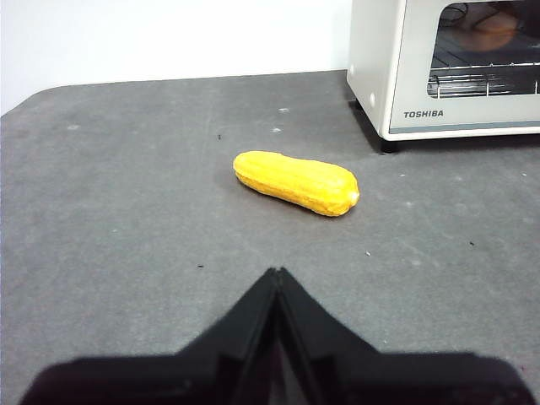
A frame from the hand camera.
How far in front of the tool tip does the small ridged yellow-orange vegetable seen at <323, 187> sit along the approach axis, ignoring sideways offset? 20.6 cm
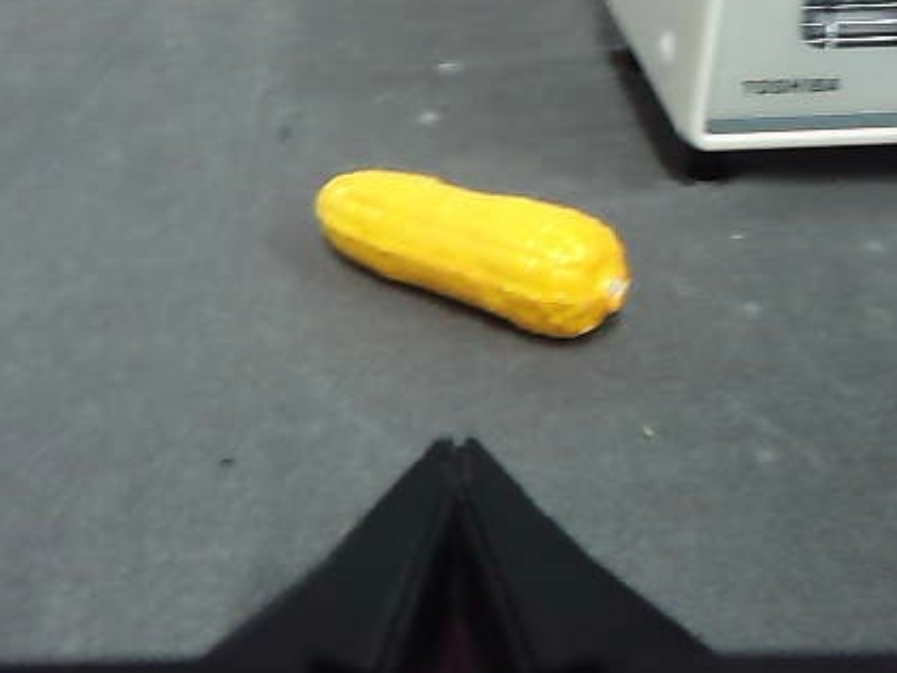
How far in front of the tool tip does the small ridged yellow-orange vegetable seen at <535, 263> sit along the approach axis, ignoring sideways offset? 20.8 cm
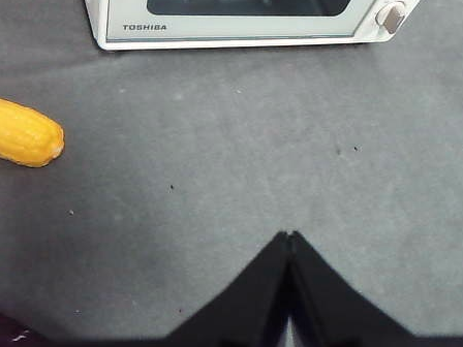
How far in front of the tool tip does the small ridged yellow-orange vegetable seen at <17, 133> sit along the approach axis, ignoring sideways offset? 25.0 cm
